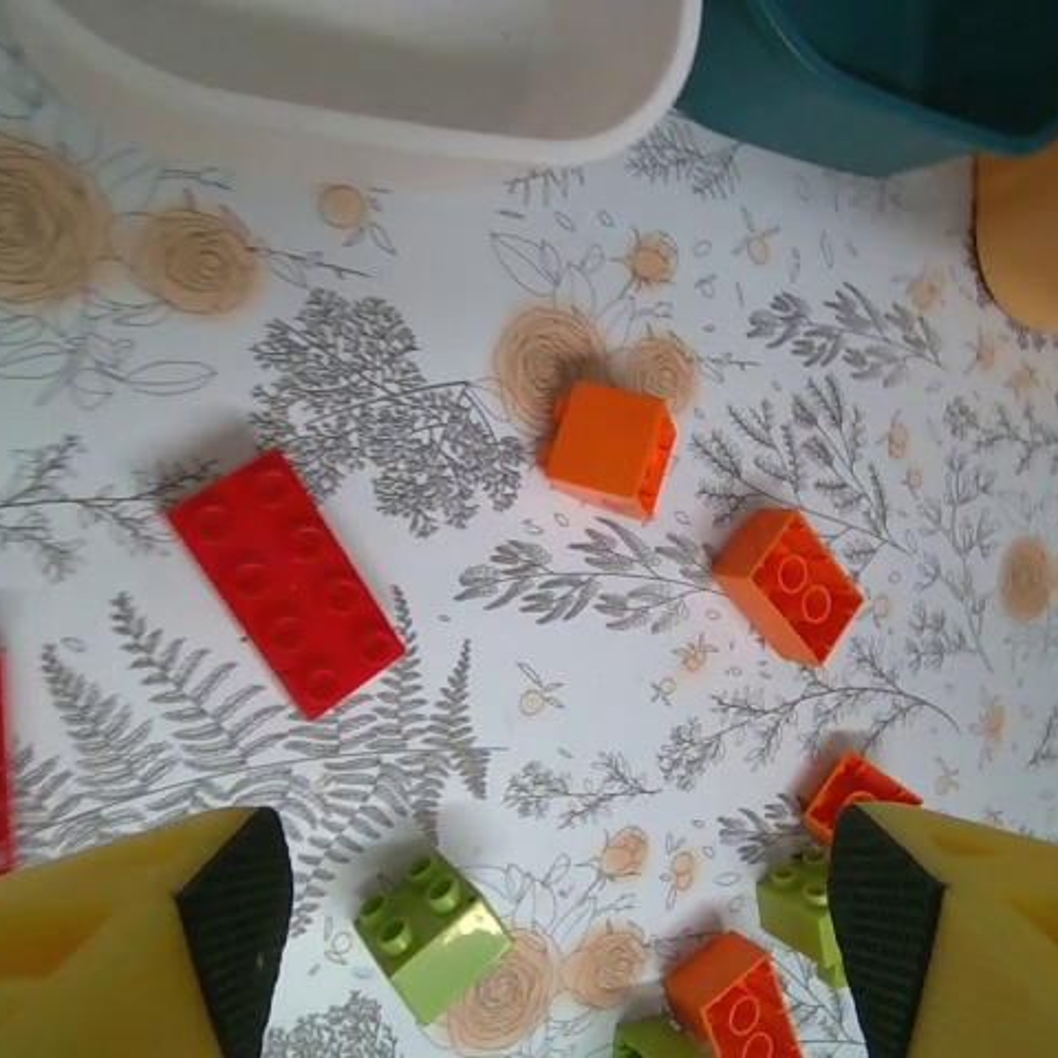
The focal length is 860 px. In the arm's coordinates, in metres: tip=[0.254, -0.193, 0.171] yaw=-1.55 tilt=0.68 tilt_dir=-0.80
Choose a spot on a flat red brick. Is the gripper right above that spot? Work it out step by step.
Flat red brick: pixel (287, 578)
Spot straight below the gripper: (275, 668)
Error right in the picture: about 0.003 m
Error up in the picture: about 0.023 m
Picture right, in the arm's axes = (cos(yaw), sin(yaw)) = (cos(-1.55), sin(-1.55)) = (0.021, -1.000)
Picture up, in the arm's axes = (-sin(yaw), cos(yaw)) = (1.000, 0.021)
Move = error right * picture right + error up * picture up = 0.003 * (0.021, -1.000) + 0.023 * (1.000, 0.021) = (0.023, -0.003) m
Target = tip + move = (0.254, -0.193) + (0.023, -0.003) = (0.277, -0.196) m
Distance to move = sqrt(0.023^2 + (-0.003)^2) = 0.023 m
Lined up (within 0.02 m)? 0.023 >= 0.02, so no
